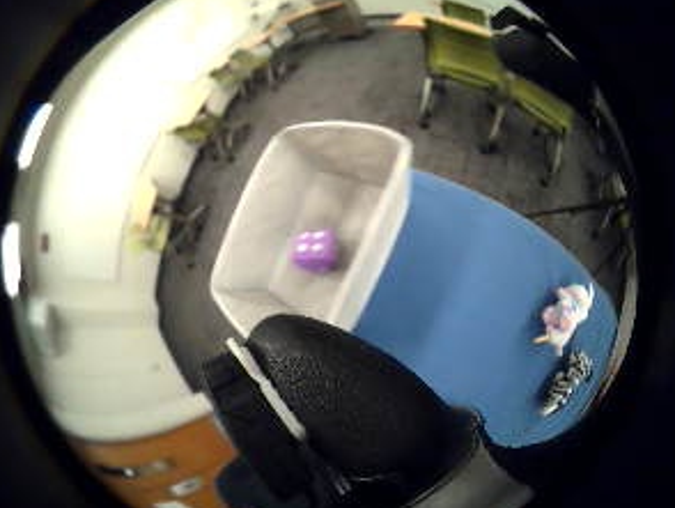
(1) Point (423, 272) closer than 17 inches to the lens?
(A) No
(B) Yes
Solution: B
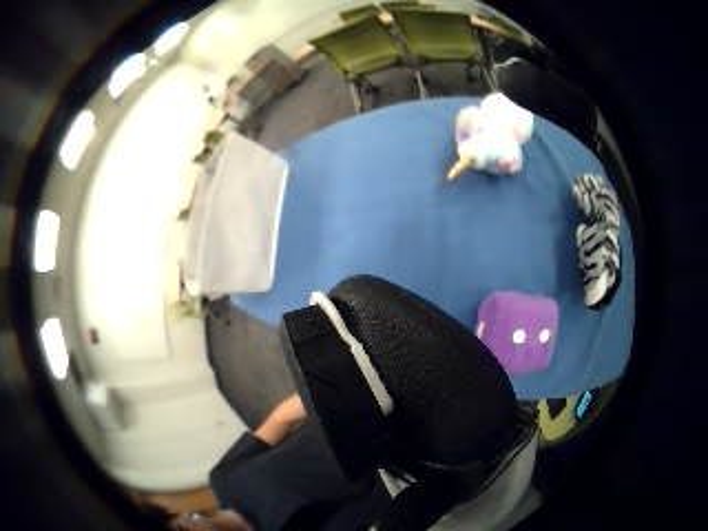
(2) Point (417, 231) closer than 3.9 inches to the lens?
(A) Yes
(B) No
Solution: B
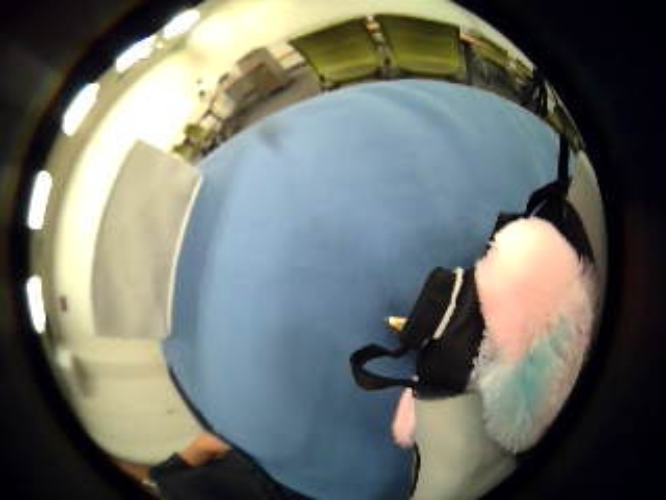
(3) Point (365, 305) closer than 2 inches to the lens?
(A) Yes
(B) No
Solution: B
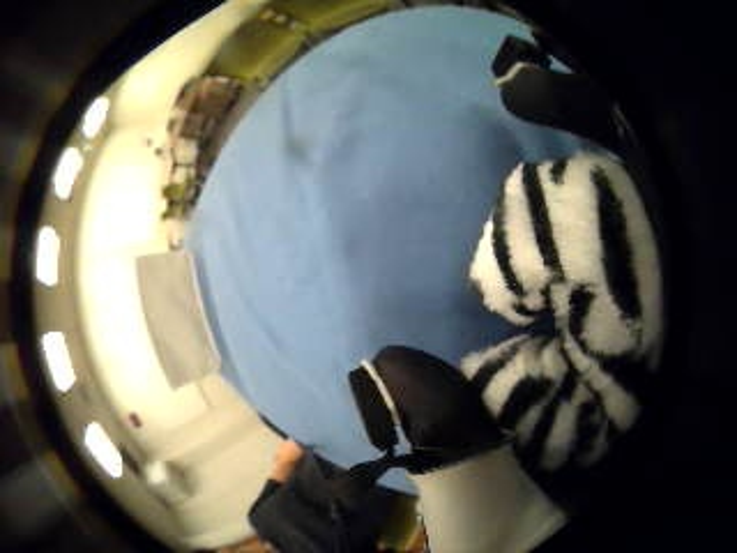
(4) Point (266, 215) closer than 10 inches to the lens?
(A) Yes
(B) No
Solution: A
